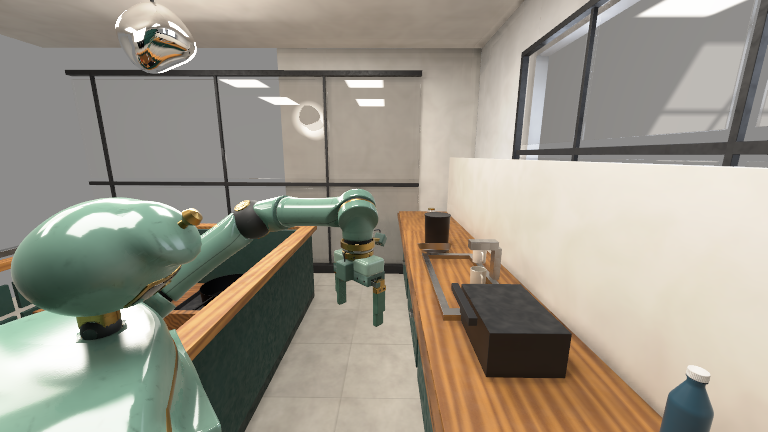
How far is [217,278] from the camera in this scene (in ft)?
10.23

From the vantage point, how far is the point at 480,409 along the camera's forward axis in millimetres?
872

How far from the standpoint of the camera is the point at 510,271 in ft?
6.20

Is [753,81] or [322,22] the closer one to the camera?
[753,81]

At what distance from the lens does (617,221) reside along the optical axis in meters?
1.01

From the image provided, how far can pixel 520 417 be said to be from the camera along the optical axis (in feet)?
2.78

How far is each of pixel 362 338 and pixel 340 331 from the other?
24.6 centimetres

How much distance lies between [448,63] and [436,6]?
1.12m

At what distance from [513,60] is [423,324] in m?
2.64

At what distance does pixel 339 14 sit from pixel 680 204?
304.3 centimetres

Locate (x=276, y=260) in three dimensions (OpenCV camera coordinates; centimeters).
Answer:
(-82.3, 34.1, 223.4)

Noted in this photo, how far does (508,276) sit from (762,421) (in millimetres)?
1215

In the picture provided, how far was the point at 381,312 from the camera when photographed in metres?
0.57

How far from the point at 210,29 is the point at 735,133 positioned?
162.78 inches

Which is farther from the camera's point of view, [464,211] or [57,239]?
[464,211]

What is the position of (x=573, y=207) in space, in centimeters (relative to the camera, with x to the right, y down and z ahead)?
(81.5, -3.7, 125.5)

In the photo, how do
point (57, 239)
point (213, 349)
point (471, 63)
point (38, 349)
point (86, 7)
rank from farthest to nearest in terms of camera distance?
point (471, 63)
point (86, 7)
point (213, 349)
point (38, 349)
point (57, 239)

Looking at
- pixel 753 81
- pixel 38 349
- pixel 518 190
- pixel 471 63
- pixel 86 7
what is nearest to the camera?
pixel 38 349

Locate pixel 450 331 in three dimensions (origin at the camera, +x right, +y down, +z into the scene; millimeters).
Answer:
(287, 498, 1258)

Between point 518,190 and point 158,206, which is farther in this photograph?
point 518,190

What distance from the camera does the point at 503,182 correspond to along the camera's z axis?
2.01 meters

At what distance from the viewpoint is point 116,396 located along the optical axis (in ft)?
0.88

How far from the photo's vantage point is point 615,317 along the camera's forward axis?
1021 mm
